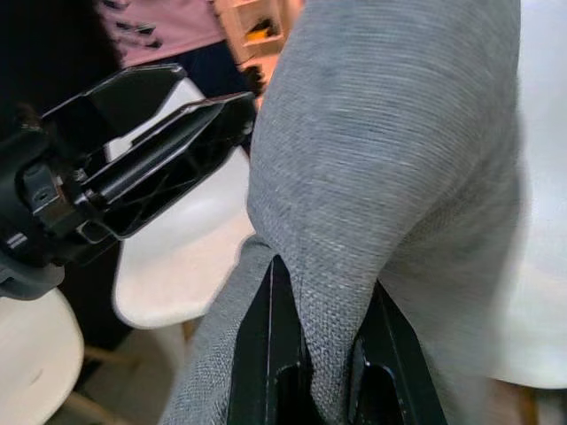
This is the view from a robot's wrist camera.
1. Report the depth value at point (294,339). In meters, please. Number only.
0.066
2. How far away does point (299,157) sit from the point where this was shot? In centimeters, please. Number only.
7.8
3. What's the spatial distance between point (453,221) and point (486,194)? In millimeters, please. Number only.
15
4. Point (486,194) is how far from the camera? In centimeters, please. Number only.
11.1
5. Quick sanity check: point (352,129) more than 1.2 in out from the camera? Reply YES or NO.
YES
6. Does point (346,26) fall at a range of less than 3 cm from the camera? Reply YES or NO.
NO
